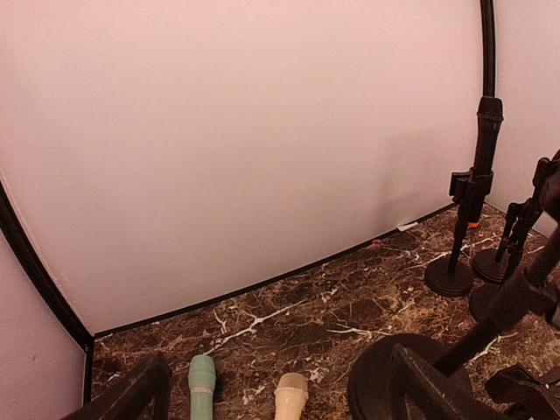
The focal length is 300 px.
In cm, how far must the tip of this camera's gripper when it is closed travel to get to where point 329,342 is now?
43.2

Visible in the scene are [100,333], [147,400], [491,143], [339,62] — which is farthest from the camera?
[100,333]

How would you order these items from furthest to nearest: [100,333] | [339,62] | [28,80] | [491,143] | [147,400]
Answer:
[100,333] > [339,62] > [491,143] > [28,80] > [147,400]

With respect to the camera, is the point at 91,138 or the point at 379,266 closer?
the point at 91,138

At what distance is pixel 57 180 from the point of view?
0.422m

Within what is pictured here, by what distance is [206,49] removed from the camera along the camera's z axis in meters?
0.428

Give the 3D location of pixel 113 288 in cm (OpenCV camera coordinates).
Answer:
(-32.6, 15.8, 54.2)

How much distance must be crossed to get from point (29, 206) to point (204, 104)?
0.369 meters

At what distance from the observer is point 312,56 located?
49.4 centimetres

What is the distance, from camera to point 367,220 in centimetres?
70.5

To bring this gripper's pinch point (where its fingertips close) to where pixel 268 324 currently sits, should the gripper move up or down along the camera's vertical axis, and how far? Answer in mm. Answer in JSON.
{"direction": "down", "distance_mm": 157}

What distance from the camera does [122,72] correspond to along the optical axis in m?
0.395

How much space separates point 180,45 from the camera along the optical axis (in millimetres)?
411

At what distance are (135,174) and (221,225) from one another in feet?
0.626

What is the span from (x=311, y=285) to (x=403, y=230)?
296 millimetres

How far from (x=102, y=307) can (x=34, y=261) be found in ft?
0.592

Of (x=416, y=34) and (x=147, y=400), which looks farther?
(x=416, y=34)

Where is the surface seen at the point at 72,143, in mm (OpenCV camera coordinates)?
(-330, -110, 409)

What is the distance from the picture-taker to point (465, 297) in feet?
1.625

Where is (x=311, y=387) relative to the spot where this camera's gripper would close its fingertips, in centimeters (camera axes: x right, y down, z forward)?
(5.8, 21.8, 31.6)

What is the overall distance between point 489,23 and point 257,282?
94.7cm

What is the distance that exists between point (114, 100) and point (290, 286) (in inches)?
19.17

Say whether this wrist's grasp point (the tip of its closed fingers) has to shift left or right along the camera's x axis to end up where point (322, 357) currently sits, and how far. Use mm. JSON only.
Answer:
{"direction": "right", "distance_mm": 80}

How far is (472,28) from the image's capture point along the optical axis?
58.7 centimetres

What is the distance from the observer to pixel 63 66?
35.2cm

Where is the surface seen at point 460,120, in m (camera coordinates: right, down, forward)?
(0.521, -0.251, 0.695)
